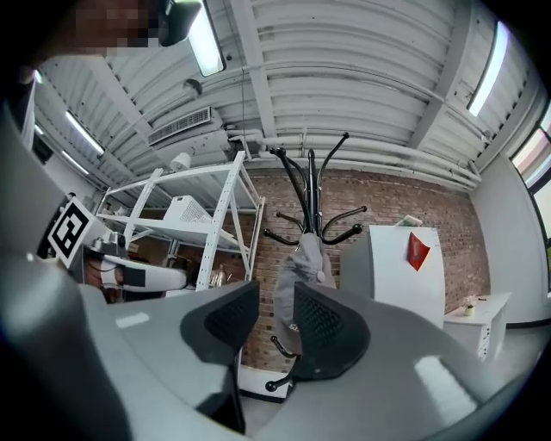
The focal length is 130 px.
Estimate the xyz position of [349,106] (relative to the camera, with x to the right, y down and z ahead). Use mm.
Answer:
(791, -1231, 1049)

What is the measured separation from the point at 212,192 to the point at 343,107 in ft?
5.39

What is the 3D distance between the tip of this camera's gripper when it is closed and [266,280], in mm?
1095

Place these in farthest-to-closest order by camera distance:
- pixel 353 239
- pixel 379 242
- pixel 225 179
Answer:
pixel 353 239 → pixel 225 179 → pixel 379 242

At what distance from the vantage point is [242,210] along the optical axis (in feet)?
4.34

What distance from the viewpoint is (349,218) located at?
1207 mm

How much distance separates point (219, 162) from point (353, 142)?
1.65 m

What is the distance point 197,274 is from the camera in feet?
3.15

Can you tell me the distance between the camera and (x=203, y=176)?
0.86 metres

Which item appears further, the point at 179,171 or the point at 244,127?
the point at 244,127

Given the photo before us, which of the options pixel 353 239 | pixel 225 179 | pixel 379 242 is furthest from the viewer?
pixel 353 239

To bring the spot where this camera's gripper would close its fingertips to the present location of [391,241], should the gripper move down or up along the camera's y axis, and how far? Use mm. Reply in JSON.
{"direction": "down", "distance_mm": 59}

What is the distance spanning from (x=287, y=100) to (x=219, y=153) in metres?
1.04

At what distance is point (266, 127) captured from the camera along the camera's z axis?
1304mm

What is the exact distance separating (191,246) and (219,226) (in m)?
0.99

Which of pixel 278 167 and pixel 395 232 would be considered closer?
pixel 395 232

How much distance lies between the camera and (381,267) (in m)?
0.48

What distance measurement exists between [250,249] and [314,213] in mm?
876

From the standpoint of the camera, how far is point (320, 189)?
0.39 m

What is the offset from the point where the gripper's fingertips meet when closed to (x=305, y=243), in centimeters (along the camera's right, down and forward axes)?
(5.9, -0.7, 13.3)

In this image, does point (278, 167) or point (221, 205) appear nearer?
point (221, 205)

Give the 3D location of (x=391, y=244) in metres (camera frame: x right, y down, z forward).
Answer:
(0.555, 0.124, 0.512)

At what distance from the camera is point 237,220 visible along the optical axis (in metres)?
0.81

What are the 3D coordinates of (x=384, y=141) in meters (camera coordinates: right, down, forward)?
(1.428, -1.033, 1.298)

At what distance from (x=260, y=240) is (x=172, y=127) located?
1789 mm

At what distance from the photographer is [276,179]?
1549 millimetres

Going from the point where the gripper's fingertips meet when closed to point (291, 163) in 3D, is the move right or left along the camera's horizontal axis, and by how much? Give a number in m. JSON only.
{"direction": "right", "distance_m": 0.057}
